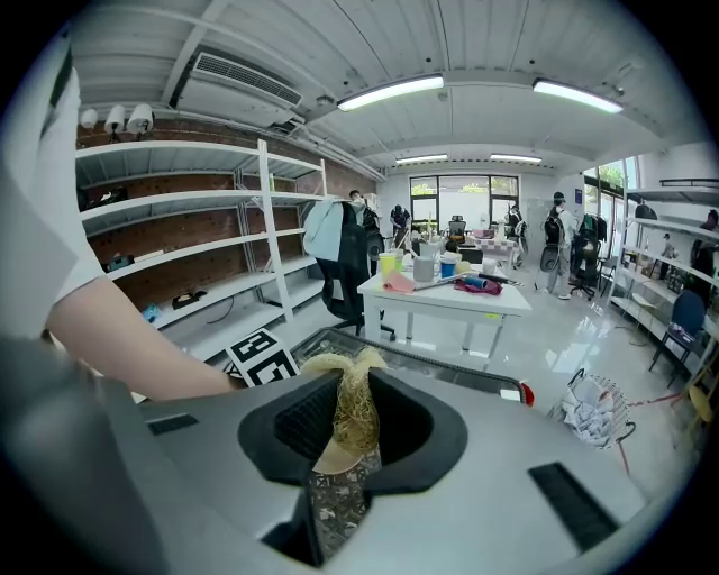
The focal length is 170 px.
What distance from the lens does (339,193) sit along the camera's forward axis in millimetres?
3535

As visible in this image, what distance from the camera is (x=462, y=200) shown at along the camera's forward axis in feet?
13.359

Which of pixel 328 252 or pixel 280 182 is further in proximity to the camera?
pixel 280 182

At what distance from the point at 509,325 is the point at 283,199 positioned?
223.6 cm

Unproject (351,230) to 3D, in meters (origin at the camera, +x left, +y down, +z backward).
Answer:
(0.036, -0.318, -0.976)

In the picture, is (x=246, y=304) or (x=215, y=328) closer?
(x=215, y=328)

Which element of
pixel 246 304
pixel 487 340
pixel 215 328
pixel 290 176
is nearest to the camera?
pixel 487 340

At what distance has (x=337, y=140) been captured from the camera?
2923mm

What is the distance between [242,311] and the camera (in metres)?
1.789

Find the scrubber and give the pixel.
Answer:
(347,413)

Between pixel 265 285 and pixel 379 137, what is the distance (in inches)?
140.87

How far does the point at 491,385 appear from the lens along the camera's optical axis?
0.986 ft

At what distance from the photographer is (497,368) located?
0.465 metres

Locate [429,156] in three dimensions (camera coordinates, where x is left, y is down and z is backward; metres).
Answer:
(-1.590, -2.809, -3.039)

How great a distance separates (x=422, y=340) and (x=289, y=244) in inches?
89.44

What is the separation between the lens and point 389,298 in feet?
1.996

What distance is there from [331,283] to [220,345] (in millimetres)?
1153

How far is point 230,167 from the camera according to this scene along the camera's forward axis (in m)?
1.419
